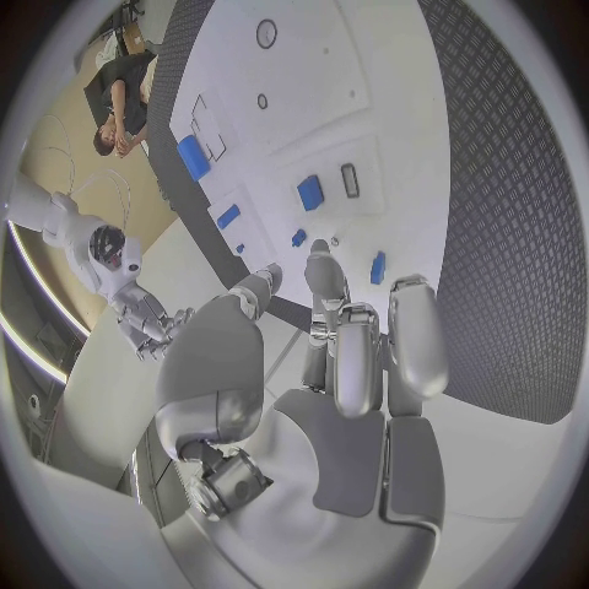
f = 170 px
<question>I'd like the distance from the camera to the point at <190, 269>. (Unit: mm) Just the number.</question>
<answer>1098</answer>
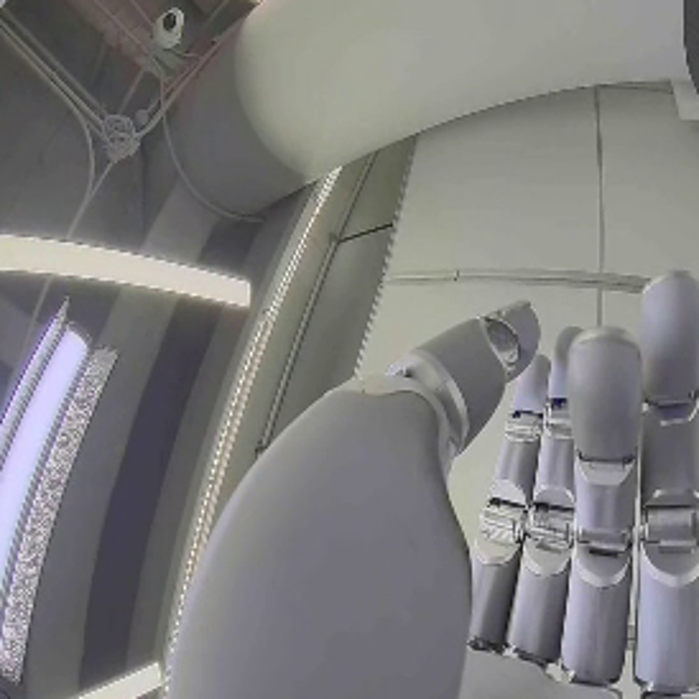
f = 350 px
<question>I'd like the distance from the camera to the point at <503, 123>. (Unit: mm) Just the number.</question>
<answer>1387</answer>
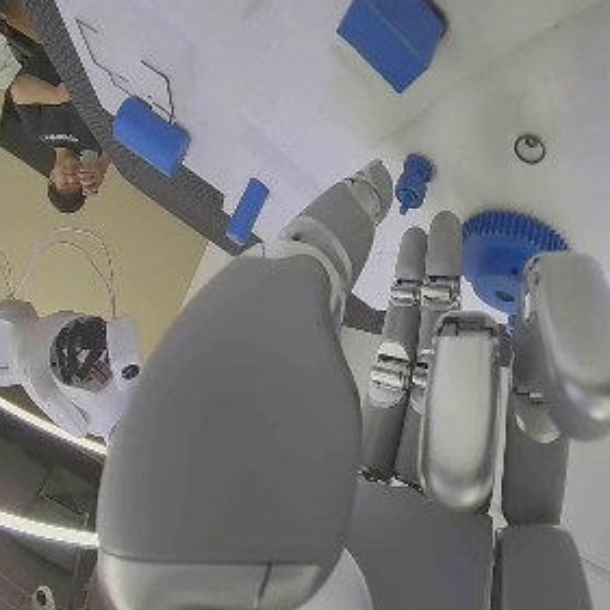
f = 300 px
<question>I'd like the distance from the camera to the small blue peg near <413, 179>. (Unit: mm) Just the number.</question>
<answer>117</answer>
